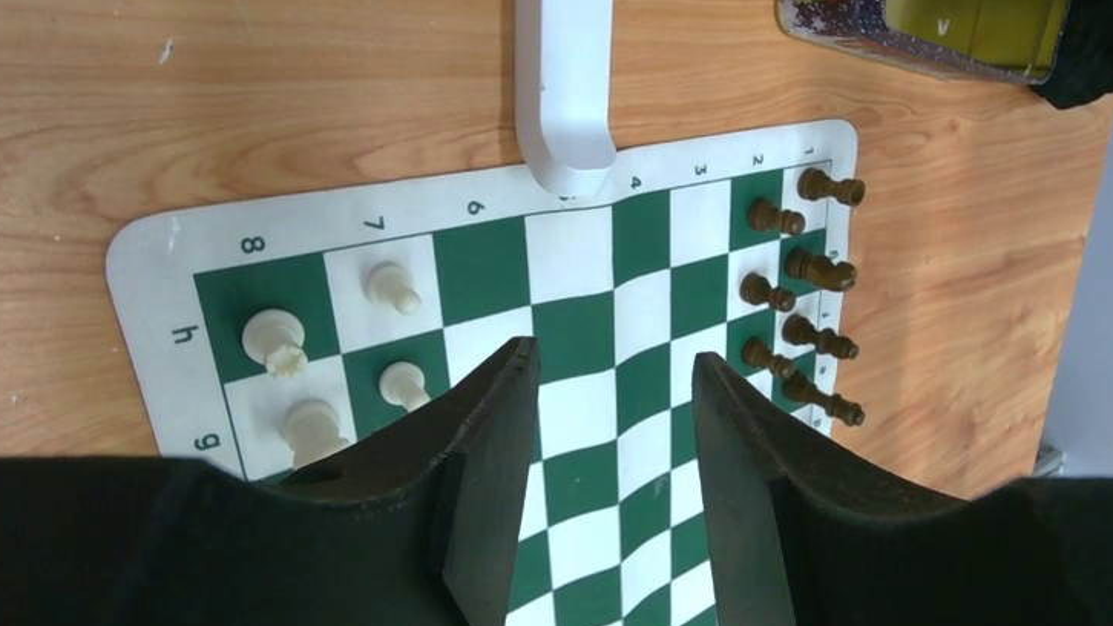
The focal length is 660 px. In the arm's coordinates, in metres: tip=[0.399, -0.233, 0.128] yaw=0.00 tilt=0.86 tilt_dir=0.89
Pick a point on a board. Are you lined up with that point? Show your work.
Board: pixel (606, 273)
Where the gripper would land if it went straight down: (431, 260)
Offset right in the picture ≈ 0.076 m
Offset up in the picture ≈ -0.015 m
Picture right, in the arm's axes = (cos(yaw), sin(yaw)) = (cos(0.00), sin(0.00)) = (1.000, 0.000)
Picture up, in the arm's axes = (-sin(yaw), cos(yaw)) = (0.000, 1.000)
Move = offset right * picture right + offset up * picture up = 0.076 * (1.000, 0.000) + (-0.015) * (0.000, 1.000) = (0.076, -0.015) m
Goal = tip + move = (0.399, -0.233) + (0.076, -0.015) = (0.475, -0.248) m
Length of the move = sqrt(0.076^2 + (-0.015)^2) = 0.077 m
Lined up (within 0.02 m)? 0.077 >= 0.02, so no
